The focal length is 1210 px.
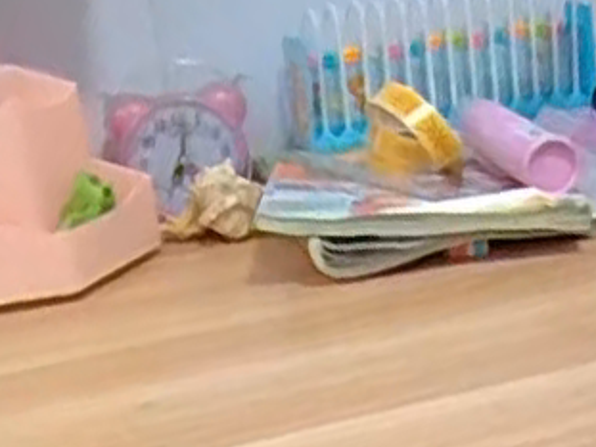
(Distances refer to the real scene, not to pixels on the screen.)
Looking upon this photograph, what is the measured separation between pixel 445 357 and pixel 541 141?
0.200m

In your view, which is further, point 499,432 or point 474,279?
point 474,279

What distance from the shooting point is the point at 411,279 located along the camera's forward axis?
66.4 centimetres

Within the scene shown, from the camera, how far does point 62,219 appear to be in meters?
0.730

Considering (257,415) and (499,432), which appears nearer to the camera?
(499,432)

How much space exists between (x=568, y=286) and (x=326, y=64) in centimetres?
31.9

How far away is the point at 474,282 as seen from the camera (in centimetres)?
65.5

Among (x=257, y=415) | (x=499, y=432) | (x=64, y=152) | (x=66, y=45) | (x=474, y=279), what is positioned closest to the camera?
(x=499, y=432)

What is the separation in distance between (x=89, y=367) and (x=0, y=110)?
0.182m

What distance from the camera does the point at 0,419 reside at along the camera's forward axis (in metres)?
0.537

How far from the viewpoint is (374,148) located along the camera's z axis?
31.33 inches

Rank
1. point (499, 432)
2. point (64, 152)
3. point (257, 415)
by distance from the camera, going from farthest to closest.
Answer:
point (64, 152), point (257, 415), point (499, 432)

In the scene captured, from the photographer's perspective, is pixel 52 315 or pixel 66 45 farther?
pixel 66 45

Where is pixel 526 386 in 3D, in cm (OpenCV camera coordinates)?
(9.4, 6.7, 49.4)

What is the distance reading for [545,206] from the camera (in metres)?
0.659

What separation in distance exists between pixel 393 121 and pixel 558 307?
227 millimetres

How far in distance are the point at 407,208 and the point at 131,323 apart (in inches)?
6.42

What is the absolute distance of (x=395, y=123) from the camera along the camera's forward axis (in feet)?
2.557

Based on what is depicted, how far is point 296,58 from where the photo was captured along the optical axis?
874mm

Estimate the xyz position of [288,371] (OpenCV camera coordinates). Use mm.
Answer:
(-4, 68, 558)

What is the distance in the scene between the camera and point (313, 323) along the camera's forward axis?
624mm

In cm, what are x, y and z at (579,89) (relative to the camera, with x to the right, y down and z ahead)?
(21.5, -10.3, 92.4)

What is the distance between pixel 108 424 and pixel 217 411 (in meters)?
0.046
